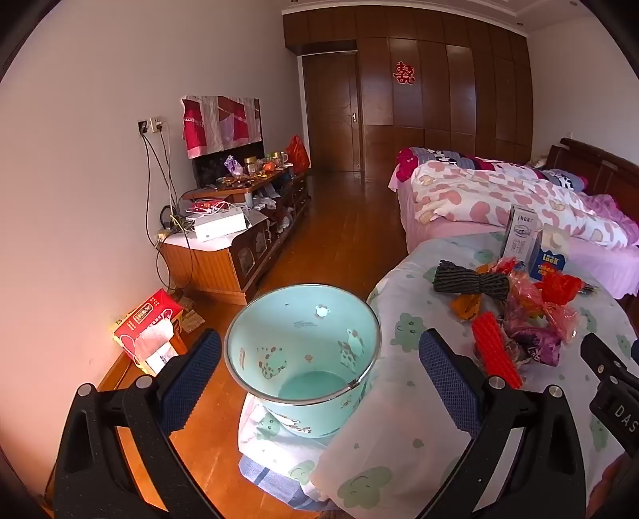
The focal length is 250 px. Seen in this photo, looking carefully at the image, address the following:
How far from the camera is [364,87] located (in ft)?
8.785

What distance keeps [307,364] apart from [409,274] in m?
0.286

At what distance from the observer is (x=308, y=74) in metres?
3.152

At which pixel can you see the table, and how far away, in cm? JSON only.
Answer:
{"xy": [399, 399], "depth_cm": 22.3}

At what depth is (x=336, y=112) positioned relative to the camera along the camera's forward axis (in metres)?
3.432

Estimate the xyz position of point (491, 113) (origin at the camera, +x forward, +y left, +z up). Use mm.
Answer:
(2360, -2418, 2100)

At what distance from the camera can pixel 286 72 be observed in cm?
270.8

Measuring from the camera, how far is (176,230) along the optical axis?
3.774 feet

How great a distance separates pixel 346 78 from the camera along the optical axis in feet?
10.042

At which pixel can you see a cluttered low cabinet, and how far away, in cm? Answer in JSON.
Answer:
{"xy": [248, 223], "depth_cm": 111.5}

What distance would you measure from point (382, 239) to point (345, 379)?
1504mm

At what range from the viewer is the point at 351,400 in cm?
29.5

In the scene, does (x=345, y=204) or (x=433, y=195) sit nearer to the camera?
(x=433, y=195)

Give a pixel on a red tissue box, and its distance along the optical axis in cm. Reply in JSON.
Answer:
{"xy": [147, 327], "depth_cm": 81.6}

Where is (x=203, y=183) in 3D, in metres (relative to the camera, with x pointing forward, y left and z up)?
(1.318, 0.705, 0.480)

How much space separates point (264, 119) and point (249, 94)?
0.425 m

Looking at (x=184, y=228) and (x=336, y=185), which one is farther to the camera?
(x=336, y=185)

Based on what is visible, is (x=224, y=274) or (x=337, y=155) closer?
(x=224, y=274)

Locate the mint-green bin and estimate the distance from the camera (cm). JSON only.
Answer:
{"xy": [303, 351], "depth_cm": 48.9}

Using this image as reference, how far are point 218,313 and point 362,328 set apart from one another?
1.060 metres

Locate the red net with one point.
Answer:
[495, 351]

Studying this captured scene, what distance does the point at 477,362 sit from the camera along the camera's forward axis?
0.239 m
